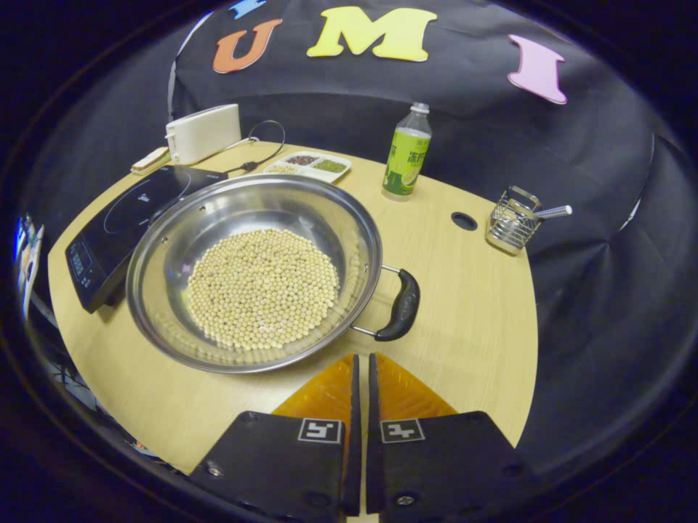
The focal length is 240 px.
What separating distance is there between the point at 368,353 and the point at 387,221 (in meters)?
0.240

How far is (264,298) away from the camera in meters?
0.231

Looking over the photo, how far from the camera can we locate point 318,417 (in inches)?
3.04

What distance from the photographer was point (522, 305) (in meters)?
0.261

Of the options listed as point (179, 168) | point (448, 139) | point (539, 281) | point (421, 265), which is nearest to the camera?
point (421, 265)

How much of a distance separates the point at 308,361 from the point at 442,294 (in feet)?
0.596

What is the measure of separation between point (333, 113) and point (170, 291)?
0.664m

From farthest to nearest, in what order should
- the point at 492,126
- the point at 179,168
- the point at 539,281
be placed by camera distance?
the point at 539,281 → the point at 492,126 → the point at 179,168

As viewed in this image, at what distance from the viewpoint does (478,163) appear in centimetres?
51.6

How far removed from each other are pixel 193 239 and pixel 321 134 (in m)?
0.580

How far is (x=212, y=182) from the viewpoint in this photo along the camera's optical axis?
0.331m

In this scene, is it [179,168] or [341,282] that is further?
[179,168]

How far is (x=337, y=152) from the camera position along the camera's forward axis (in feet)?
2.158

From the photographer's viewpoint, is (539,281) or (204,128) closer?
(204,128)

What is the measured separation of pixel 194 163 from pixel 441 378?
2.430 ft

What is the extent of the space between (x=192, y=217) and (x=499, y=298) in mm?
423

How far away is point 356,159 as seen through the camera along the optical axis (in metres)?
0.549

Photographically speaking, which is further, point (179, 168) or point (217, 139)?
point (217, 139)

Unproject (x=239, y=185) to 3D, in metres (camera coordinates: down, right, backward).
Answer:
(-0.109, -0.139, -0.258)

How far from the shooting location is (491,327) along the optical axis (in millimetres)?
237

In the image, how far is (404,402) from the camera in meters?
0.087

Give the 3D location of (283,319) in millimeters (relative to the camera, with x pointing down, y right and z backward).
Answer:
(64, -65, -216)

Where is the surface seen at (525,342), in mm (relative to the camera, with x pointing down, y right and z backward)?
(117, 225, -218)
